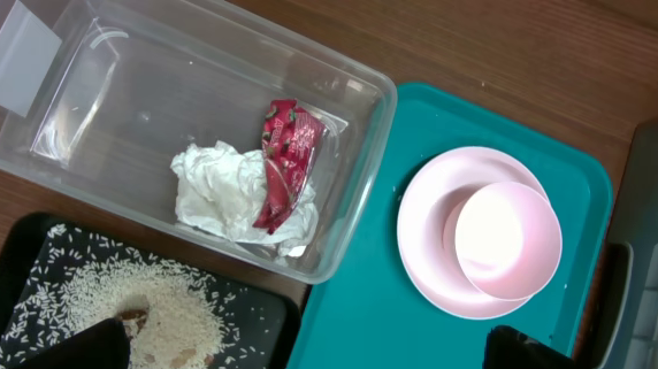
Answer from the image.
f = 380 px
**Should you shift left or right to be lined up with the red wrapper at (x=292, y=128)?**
Left.

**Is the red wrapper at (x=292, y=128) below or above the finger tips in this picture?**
Above.

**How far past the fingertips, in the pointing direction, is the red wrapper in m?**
0.286 metres.

